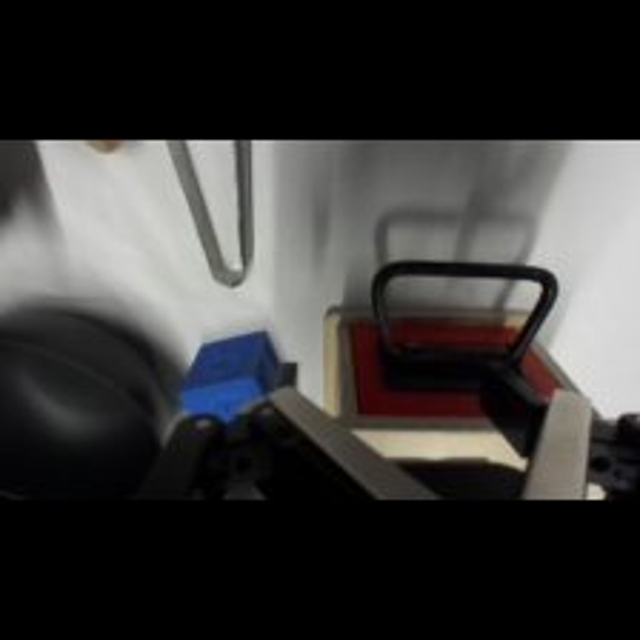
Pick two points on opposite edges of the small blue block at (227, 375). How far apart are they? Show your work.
Physical span ≈ 7.0 cm
Edges: (187, 405), (271, 345)
Apparent span = √((271 − 187)² + (405 − 345)²) = 103 px
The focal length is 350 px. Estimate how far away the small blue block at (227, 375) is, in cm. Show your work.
Distance from the camera = focal length × physical span / apparent span = 350 × 7.0 / 103 = 23.8 cm
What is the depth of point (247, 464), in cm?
10.4
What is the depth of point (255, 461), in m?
0.103
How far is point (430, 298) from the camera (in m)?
0.246
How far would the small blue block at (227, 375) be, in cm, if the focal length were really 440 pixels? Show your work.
Distance from the camera = focal length × physical span / apparent span = 440 × 7.0 / 103 = 29.9 cm
